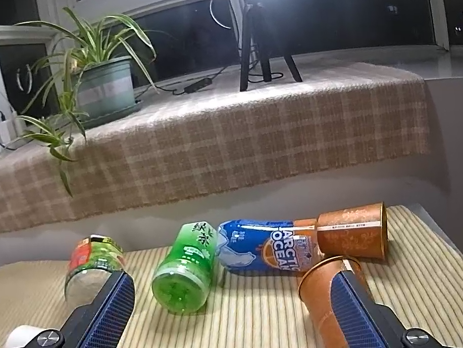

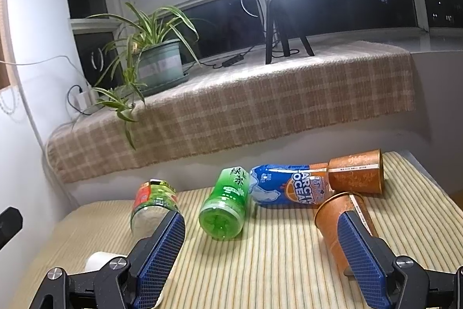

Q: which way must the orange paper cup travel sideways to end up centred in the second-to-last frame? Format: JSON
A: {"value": "left"}
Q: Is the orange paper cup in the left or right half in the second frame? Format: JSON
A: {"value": "right"}
